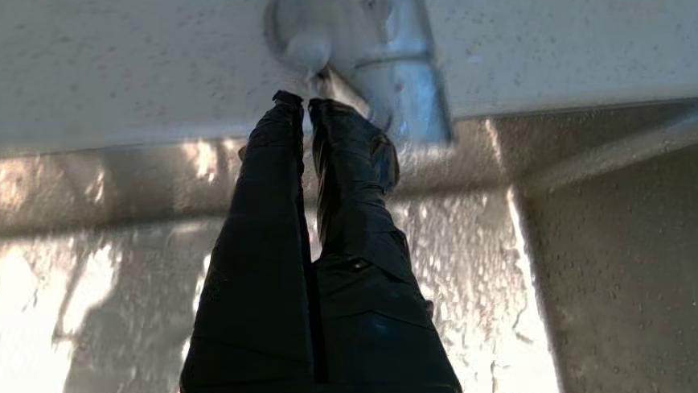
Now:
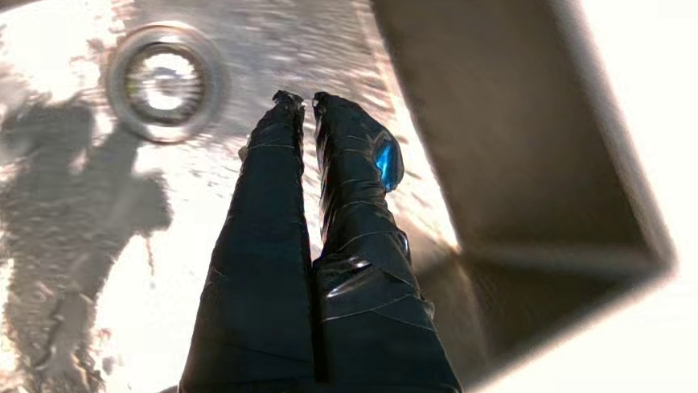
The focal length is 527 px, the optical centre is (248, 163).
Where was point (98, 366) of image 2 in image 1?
out of view
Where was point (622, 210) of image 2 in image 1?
out of view
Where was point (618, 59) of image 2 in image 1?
out of view
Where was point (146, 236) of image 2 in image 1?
out of view
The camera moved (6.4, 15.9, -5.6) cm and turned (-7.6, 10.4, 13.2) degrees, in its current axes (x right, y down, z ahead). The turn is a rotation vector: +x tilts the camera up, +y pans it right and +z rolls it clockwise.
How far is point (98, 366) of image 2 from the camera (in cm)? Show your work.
Match in image 1: out of view, so can't triangulate
Estimated depth: about 45.7 cm
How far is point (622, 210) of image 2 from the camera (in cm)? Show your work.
Match in image 1: out of view, so can't triangulate
Estimated depth: about 37.3 cm
